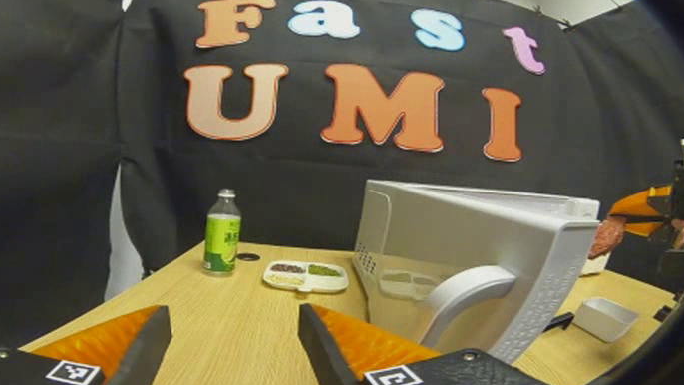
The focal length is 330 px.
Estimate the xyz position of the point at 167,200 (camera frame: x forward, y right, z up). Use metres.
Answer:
(0.968, -0.592, -0.036)

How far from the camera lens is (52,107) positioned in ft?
1.705

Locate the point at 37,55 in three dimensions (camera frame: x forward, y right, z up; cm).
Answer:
(43.3, -69.5, 39.6)

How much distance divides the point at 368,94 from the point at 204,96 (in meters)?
0.508

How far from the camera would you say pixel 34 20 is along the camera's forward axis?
390 millimetres

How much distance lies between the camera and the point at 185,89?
2.903 ft

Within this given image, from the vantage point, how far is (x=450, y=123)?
965mm

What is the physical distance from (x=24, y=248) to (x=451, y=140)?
124.3cm

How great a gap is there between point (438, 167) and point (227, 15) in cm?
88.9

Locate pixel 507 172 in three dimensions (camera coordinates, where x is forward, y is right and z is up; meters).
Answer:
(1.004, 0.587, 0.071)

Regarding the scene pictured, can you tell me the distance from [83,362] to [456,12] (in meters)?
1.338

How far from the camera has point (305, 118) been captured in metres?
0.920

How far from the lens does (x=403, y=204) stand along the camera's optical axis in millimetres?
449

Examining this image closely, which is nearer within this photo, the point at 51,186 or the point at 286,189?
the point at 51,186

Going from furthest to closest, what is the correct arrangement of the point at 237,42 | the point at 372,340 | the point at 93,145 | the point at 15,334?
the point at 237,42 → the point at 93,145 → the point at 15,334 → the point at 372,340

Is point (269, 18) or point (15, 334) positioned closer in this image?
point (15, 334)

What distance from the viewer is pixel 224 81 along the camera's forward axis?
884 mm

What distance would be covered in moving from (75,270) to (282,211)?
2.228 feet

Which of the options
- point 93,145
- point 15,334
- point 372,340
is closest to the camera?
point 372,340

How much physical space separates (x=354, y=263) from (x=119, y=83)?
969 mm

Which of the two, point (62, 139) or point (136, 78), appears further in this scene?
point (136, 78)

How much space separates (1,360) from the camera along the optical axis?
3.9 centimetres

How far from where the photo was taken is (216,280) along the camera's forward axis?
540 mm
